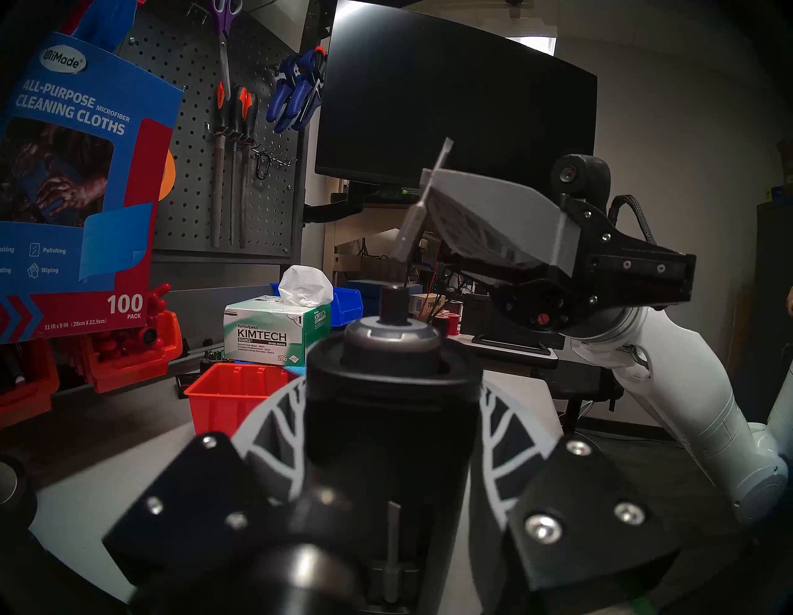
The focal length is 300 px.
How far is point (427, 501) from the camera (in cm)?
9.4
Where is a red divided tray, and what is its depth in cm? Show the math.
Position in the image: (224, 385)
Endpoints: (194, 426), (260, 365)
Apparent span = √((260 - 194)² + (426 - 365)²) = 90 px
Actual span ≈ 11.1 cm
Depth = focal length × actual span / apparent span = 300 × 11.1 / 90 = 37.0 cm
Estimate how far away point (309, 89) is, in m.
0.549
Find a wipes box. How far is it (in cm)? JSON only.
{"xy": [271, 332], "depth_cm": 39.5}
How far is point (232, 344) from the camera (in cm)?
40.1
